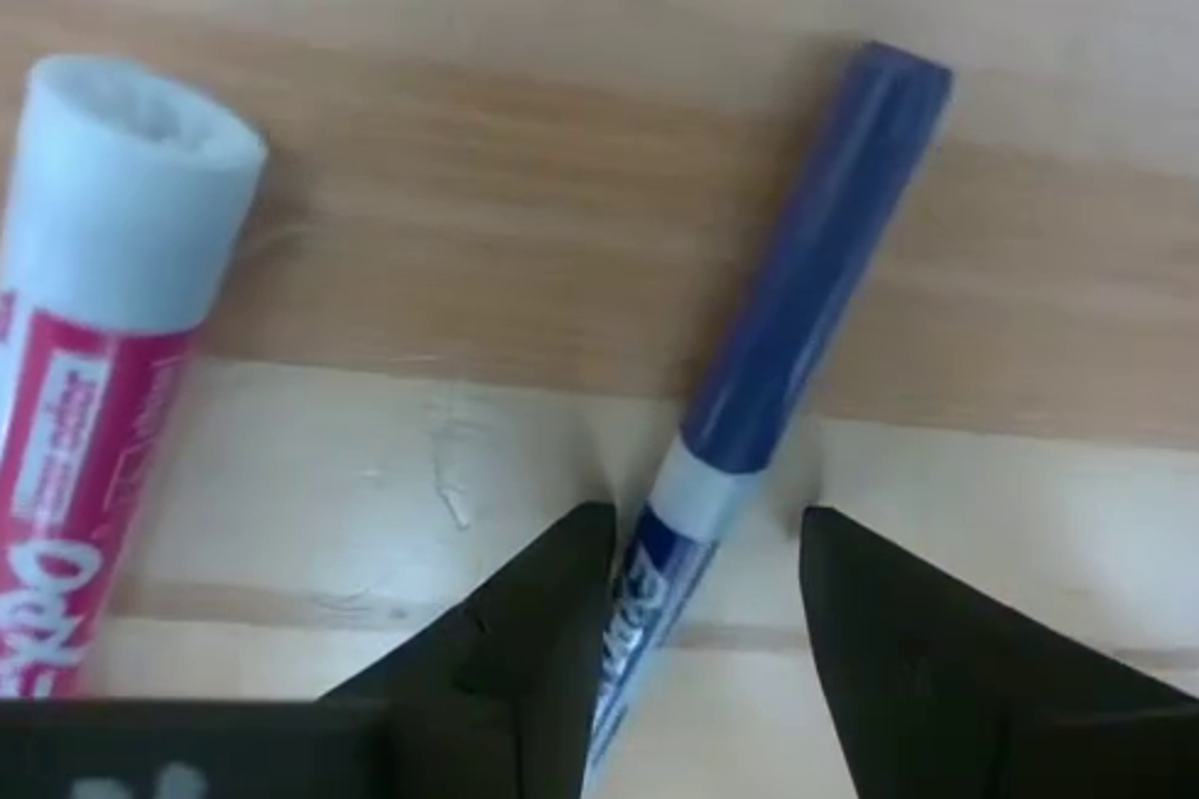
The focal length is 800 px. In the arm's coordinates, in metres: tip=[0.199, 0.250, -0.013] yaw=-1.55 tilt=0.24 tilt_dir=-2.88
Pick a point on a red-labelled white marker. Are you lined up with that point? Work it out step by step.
Red-labelled white marker: pixel (72, 371)
Where the gripper would land: (702, 530)
Gap right in the picture ≈ -0.062 m
Gap up in the picture ≈ 0.037 m
Picture right, in the arm's axes = (cos(yaw), sin(yaw)) = (cos(-1.55), sin(-1.55)) = (0.021, -1.000)
Picture up, in the arm's axes = (-sin(yaw), cos(yaw)) = (1.000, 0.021)
Move = gap right × picture right + gap up × picture up = -0.062 × (0.021, -1.000) + 0.037 × (1.000, 0.021) = (0.036, 0.063) m
Goal = tip + move = (0.199, 0.250) + (0.036, 0.063) = (0.235, 0.313) m
Distance to move = √(0.036² + 0.063²) = 0.073 m
Lined up (within 0.02 m)? 0.073 ≥ 0.02, so no
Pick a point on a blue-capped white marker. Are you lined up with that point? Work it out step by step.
Blue-capped white marker: pixel (758, 417)
Where the gripper would land: (702, 530)
Gap right in the picture ≈ 0.004 m
Gap up in the picture ≈ 0.024 m
Picture right, in the arm's axes = (cos(yaw), sin(yaw)) = (cos(-1.55), sin(-1.55)) = (0.021, -1.000)
Picture up, in the arm's axes = (-sin(yaw), cos(yaw)) = (1.000, 0.021)
Move = gap right × picture right + gap up × picture up = 0.004 × (0.021, -1.000) + 0.024 × (1.000, 0.021) = (0.024, -0.003) m
Goal = tip + move = (0.199, 0.250) + (0.024, -0.003) = (0.223, 0.247) m
Distance to move = √(0.024² + (-0.003)²) = 0.024 m
Lined up (within 0.02 m)? 0.024 ≥ 0.02, so no
